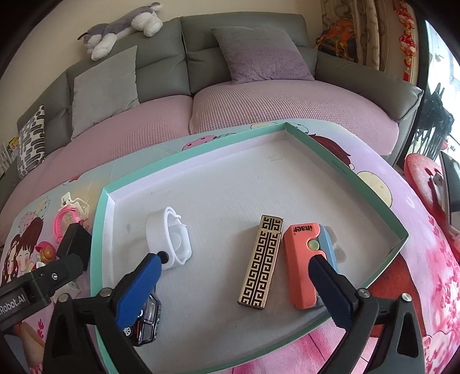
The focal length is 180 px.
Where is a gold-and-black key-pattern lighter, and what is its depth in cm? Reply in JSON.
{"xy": [260, 260], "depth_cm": 13.1}
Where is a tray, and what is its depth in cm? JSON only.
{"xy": [106, 207], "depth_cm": 19.1}
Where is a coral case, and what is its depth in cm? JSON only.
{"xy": [299, 264], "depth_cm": 11.9}
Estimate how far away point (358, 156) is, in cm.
21.9
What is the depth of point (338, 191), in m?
0.184
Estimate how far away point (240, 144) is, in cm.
24.2
